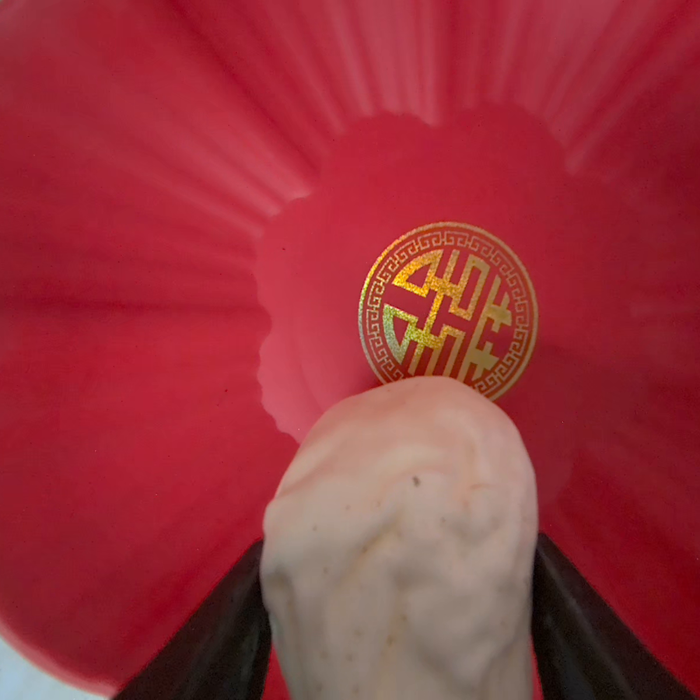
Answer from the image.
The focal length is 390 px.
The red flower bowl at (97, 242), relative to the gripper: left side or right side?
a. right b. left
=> b
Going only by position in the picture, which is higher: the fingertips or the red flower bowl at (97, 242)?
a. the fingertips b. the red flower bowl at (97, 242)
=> b
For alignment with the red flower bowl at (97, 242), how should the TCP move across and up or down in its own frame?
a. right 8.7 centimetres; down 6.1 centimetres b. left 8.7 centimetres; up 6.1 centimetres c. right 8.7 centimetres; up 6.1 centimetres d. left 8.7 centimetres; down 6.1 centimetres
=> b
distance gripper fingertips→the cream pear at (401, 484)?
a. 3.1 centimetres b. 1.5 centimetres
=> a
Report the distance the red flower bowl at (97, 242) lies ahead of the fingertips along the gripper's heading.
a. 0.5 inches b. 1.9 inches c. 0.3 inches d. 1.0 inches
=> b
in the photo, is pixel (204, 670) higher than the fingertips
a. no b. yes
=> a
